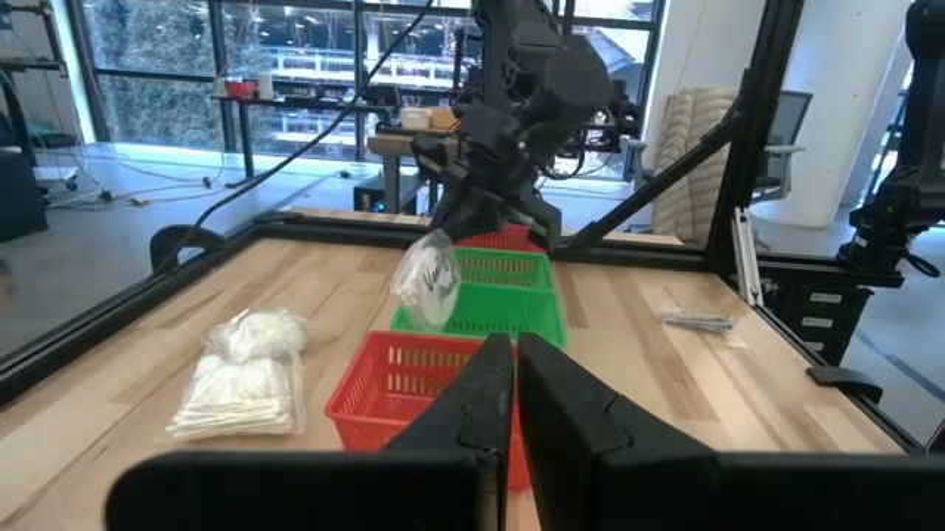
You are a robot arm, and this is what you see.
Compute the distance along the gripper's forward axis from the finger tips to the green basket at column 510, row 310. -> ~36.6 cm
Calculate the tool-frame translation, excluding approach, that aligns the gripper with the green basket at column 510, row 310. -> 2.5 cm to the right, 15.8 cm down
